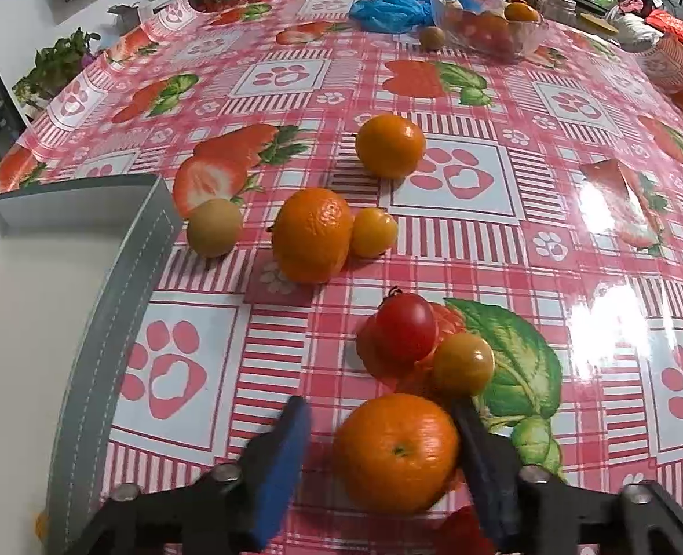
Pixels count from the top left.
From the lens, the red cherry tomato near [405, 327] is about 12.2 centimetres away.
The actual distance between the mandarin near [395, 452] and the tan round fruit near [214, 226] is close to 11.8 centimetres.
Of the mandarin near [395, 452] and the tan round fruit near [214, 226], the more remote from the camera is the tan round fruit.
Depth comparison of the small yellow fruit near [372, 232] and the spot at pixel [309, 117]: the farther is the spot at pixel [309, 117].
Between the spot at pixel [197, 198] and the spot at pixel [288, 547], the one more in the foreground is the spot at pixel [288, 547].
